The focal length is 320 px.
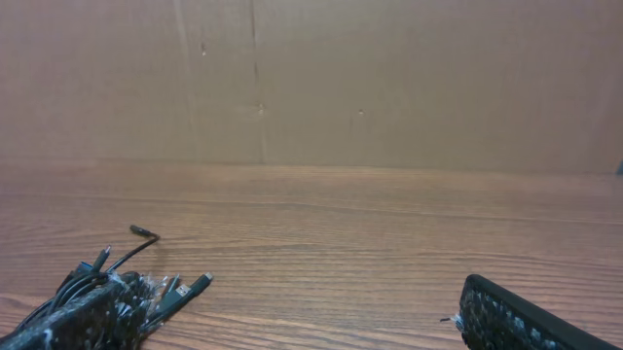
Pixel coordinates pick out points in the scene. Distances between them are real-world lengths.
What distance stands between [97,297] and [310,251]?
1.103ft

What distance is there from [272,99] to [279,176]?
14.7cm

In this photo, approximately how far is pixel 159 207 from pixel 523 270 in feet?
1.67

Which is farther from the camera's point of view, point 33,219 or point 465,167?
point 465,167

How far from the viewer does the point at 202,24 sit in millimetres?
560

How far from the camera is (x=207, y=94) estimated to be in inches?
24.12

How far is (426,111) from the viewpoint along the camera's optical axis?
0.57 metres

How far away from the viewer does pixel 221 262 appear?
383 millimetres

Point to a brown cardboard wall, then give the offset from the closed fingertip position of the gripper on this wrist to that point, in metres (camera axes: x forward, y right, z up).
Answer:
(389,78), offset (0.463, 0.144, 0.203)

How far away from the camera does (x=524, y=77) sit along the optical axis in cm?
52.8

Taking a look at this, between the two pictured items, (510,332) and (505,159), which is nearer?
(510,332)

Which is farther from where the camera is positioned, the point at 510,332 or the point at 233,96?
the point at 233,96

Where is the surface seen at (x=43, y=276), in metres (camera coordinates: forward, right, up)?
(0.366, -0.310, -0.121)

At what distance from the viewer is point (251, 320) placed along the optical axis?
0.30 metres

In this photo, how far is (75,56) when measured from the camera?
0.61 meters

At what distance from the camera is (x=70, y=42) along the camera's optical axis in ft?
1.98

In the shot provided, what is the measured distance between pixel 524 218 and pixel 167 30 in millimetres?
664

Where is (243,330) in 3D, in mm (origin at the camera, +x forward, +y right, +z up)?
(295, -61, -147)
